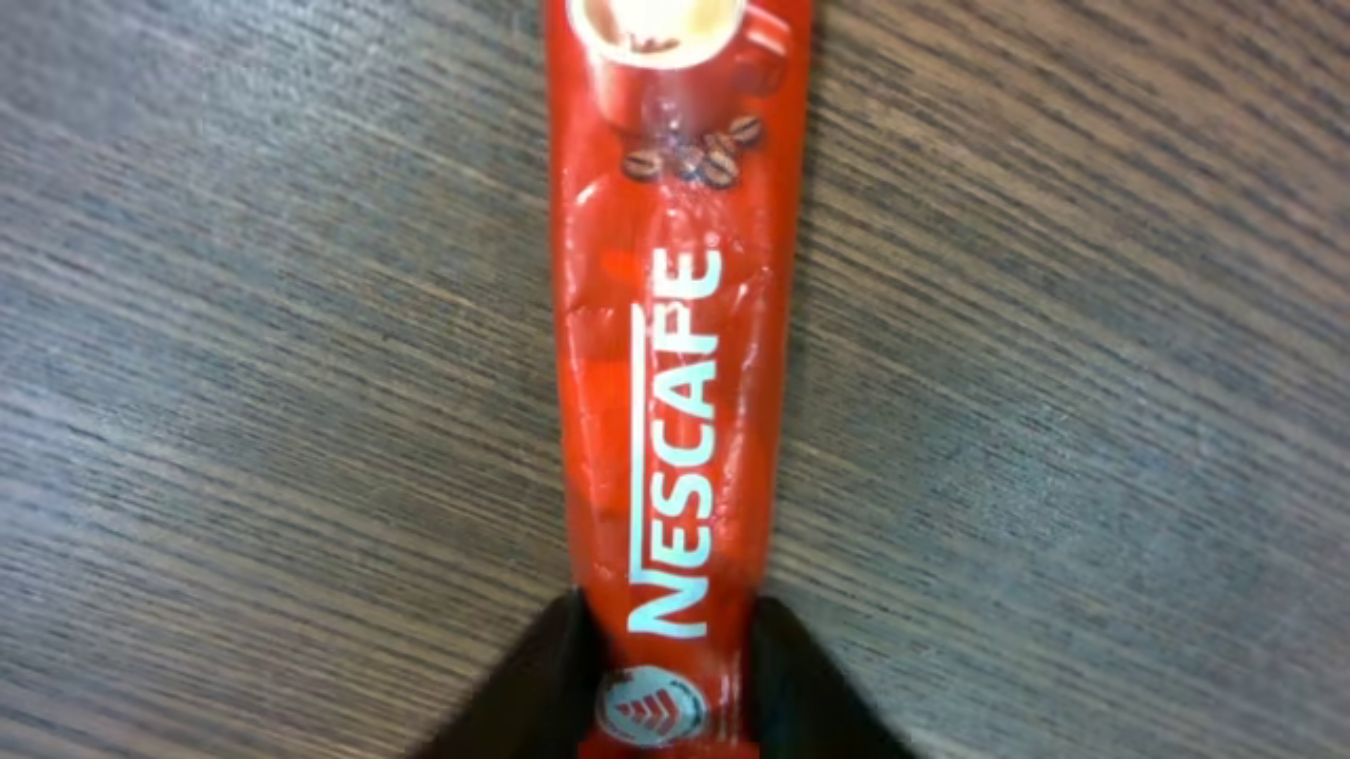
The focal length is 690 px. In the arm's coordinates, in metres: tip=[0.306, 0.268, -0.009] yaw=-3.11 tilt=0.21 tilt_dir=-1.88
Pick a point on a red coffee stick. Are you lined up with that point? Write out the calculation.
Red coffee stick: pixel (671, 359)
Spot straight below the gripper: (666, 629)
Offset right in the picture ≈ -0.001 m
Offset up in the picture ≈ 0.041 m
Picture right, in the arm's axes = (cos(yaw), sin(yaw)) = (cos(-3.11), sin(-3.11)) = (-1.000, -0.032)
Picture up, in the arm's axes = (-sin(yaw), cos(yaw)) = (0.032, -1.000)
Move = offset right × picture right + offset up × picture up = -0.001 × (-1.000, -0.032) + 0.041 × (0.032, -1.000) = (0.002, -0.041) m
Goal = tip + move = (0.306, 0.268) + (0.002, -0.041) = (0.308, 0.227) m
Distance to move = √(0.002² + (-0.041)²) = 0.041 m
Lined up (within 0.02 m)? 0.041 ≥ 0.02, so no
